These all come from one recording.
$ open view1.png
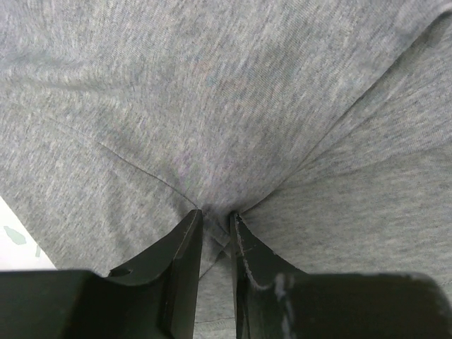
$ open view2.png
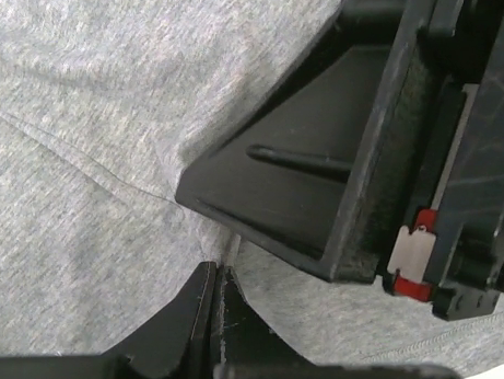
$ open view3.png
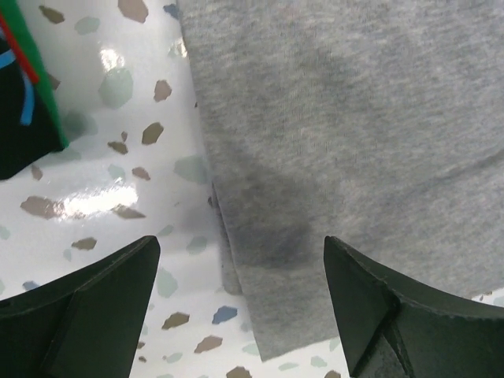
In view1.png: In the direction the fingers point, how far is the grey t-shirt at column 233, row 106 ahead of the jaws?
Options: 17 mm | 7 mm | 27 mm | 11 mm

27 mm

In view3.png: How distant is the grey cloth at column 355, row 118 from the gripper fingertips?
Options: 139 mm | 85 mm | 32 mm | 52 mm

85 mm

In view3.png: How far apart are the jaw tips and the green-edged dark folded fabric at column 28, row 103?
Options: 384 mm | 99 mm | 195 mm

99 mm

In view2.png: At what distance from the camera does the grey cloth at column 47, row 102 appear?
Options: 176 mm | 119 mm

176 mm

